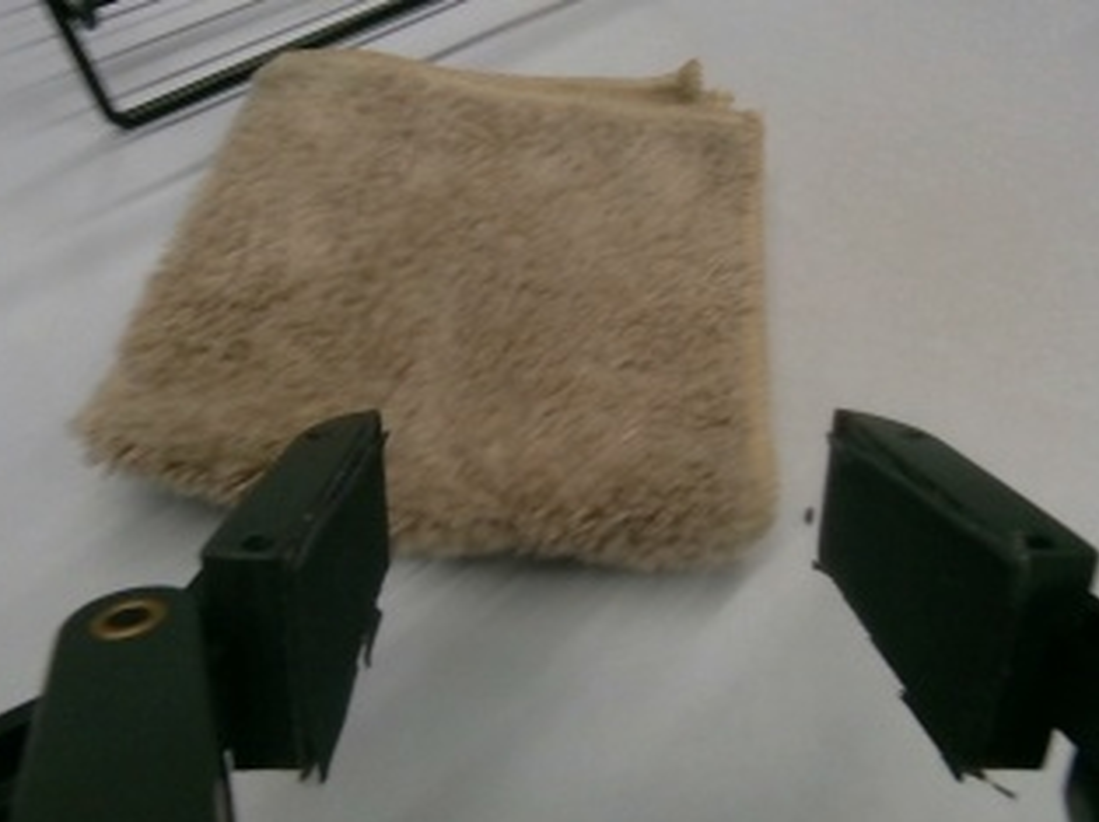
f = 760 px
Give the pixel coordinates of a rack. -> (218,54)
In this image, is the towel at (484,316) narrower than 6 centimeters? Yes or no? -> No
